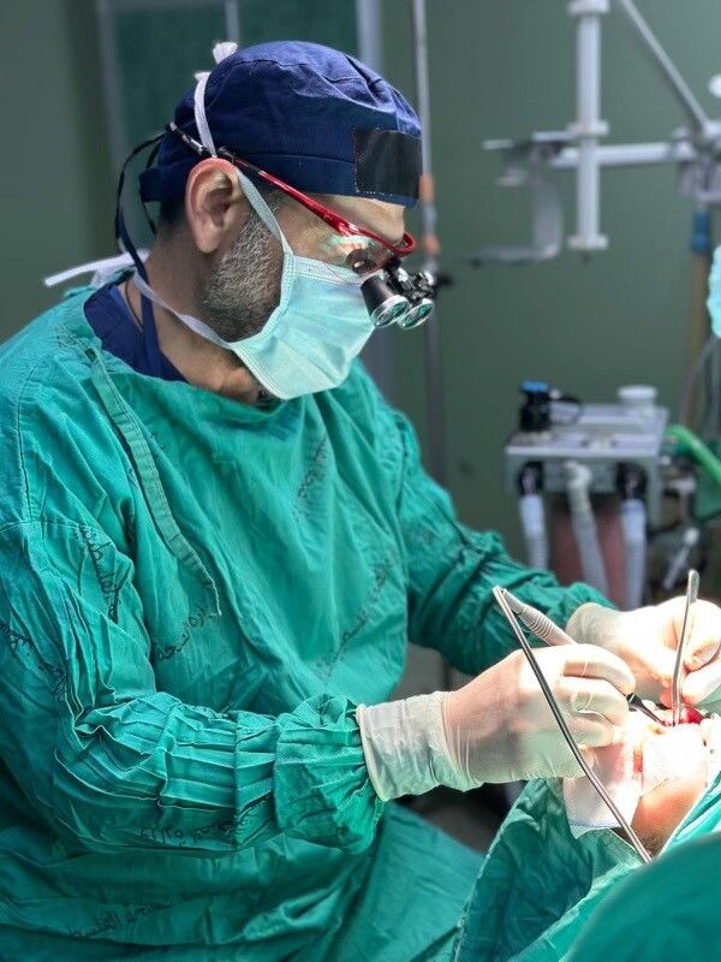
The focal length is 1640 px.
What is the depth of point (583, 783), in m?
1.224
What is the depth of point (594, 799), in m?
1.205
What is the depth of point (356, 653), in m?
1.513
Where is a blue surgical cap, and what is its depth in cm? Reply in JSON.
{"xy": [299, 125], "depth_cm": 134.5}
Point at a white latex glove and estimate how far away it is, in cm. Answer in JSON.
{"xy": [496, 724], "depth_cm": 122.2}
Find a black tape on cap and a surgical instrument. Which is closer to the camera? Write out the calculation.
Black tape on cap: pixel (387, 161), depth ≈ 137.6 cm
Surgical instrument: pixel (565, 726), depth ≈ 117.0 cm
Depths: 117.0 < 137.6
Closer to the camera: surgical instrument
